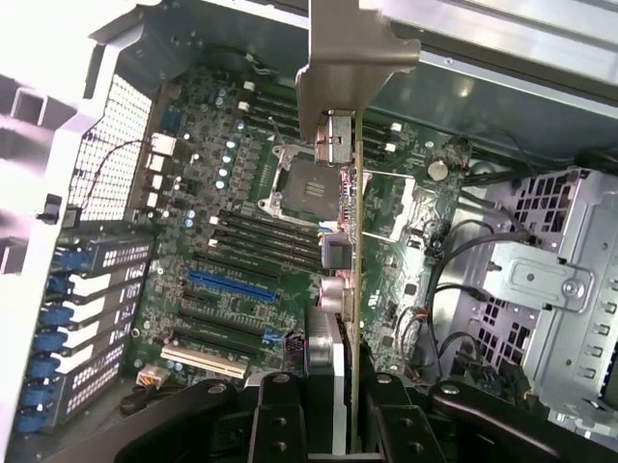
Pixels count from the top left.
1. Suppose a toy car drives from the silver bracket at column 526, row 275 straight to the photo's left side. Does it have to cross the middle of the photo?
yes
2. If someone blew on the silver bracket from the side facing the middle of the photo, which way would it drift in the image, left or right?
right
